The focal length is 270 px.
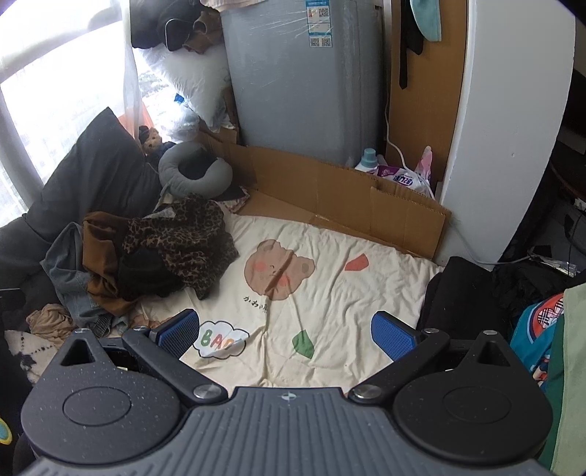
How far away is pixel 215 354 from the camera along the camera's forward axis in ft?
2.10

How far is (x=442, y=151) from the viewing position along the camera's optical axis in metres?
0.85

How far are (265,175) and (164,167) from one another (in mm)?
392

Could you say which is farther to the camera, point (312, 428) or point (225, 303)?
point (225, 303)

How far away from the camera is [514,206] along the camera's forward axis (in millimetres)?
536

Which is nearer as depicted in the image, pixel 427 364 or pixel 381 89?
pixel 427 364

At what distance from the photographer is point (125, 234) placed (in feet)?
2.51

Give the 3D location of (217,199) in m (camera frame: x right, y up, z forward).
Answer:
(-0.305, 0.204, 0.998)

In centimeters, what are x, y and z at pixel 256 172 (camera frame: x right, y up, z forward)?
(-15.6, 31.2, 102.3)

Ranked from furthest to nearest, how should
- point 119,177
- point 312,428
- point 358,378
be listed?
point 119,177 > point 358,378 > point 312,428

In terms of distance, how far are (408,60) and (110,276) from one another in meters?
1.17

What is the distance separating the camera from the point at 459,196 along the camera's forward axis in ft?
2.05

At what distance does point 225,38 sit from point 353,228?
809mm

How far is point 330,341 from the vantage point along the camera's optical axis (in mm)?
646

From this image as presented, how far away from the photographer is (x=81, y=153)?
2.185 ft

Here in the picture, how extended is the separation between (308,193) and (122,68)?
2.884 feet

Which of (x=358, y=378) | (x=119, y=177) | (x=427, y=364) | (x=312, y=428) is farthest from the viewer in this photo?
(x=119, y=177)

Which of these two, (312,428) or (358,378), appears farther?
(358,378)

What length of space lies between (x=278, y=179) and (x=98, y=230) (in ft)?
2.19

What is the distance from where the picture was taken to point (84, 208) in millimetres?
702

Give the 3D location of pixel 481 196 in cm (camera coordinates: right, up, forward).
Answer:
(48.7, 14.6, 58.3)

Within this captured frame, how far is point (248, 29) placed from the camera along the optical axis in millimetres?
622

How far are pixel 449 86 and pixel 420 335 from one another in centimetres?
93.0
